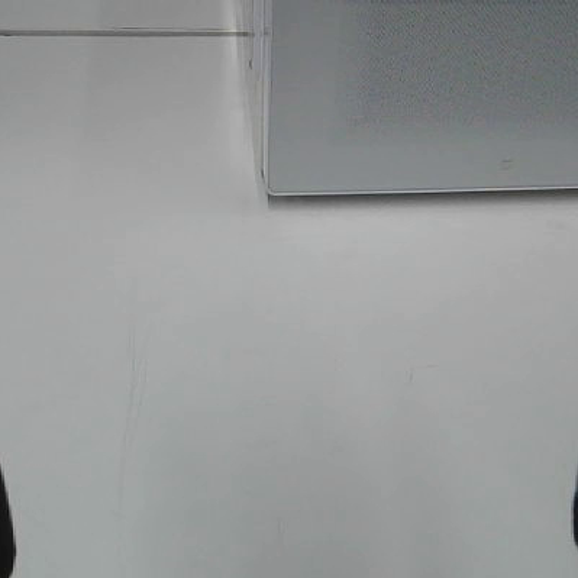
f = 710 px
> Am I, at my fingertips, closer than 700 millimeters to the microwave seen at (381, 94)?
Yes
